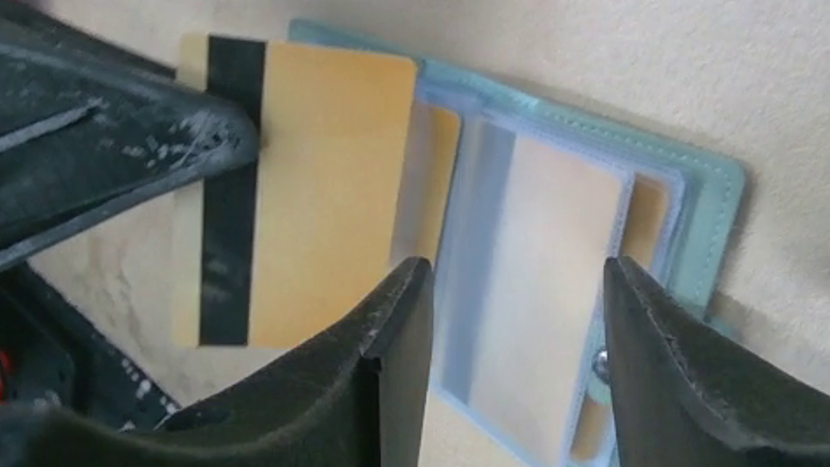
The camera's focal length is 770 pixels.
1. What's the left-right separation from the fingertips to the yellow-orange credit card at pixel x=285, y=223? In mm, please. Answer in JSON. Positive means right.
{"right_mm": -58}
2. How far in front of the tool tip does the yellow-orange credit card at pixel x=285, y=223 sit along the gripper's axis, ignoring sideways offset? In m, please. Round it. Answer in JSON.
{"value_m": 0.03}
